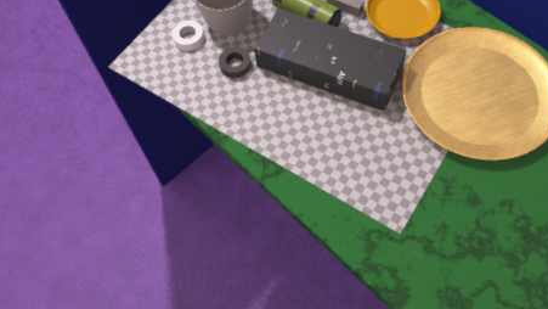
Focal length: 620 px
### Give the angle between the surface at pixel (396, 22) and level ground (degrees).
Around 0 degrees

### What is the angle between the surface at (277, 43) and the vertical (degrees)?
Around 90 degrees

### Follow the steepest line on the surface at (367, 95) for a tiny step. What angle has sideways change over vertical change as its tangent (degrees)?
Around 1 degree

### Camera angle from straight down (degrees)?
Around 27 degrees

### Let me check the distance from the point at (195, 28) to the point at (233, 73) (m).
Around 0.13m

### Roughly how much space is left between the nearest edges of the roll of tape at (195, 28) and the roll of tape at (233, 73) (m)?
Around 0.06m

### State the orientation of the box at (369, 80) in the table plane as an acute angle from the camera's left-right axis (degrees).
Around 25 degrees

